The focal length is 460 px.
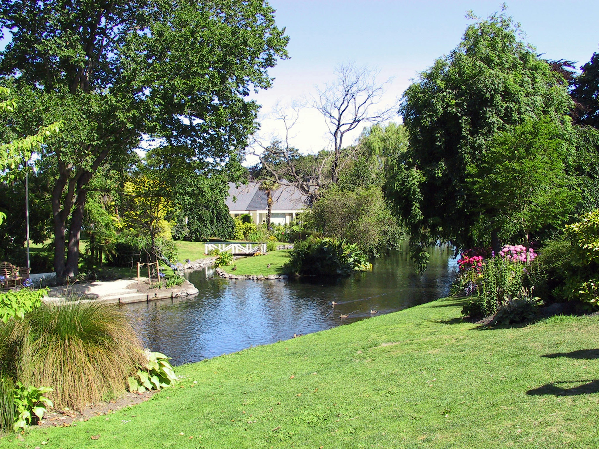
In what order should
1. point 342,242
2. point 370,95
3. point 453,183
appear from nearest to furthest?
point 453,183 < point 342,242 < point 370,95

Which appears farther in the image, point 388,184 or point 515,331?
point 388,184

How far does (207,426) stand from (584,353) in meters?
5.11

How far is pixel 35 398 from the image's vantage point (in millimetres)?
6316

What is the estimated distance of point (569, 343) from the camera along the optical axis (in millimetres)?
6684

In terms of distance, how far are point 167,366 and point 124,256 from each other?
23.8 meters

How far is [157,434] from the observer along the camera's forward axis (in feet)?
19.1

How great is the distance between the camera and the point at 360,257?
104ft

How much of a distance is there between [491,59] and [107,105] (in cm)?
1549

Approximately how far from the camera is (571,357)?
237 inches

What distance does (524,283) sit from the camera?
10570mm

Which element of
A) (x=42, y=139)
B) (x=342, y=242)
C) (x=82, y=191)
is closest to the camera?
(x=42, y=139)

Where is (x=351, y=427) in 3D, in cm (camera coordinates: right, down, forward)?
(58, 229, 512)

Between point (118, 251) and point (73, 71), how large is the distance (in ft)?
42.3

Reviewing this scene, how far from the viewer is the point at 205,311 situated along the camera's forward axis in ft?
62.2

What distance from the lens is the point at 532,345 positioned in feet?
22.7

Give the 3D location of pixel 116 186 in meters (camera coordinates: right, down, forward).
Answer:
(-9.77, -2.02, 24.38)

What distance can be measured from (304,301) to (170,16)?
14468mm

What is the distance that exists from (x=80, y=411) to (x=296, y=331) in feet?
30.5

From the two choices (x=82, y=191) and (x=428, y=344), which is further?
(x=82, y=191)

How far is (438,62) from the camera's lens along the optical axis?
1969 cm

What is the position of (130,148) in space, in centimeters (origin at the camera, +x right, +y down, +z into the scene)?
(-853, -381, 2295)

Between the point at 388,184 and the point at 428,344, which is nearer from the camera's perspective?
the point at 428,344
